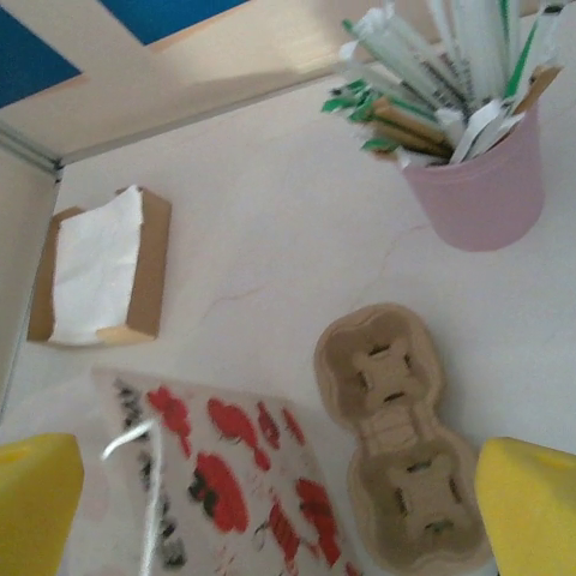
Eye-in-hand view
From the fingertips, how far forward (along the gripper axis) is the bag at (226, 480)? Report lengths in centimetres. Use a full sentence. Along where the gripper points, the separation between its tips and the bag at (226, 480) is 16.0 centimetres.
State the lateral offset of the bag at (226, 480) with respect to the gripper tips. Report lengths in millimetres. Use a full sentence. The sideways correction needed to align the end effector with the bag at (226, 480) is 35 millimetres left.
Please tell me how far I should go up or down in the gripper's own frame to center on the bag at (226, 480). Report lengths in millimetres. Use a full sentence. The up/down move of the end effector in its own frame that lines it up with the bag at (226, 480) is 191 millimetres down.
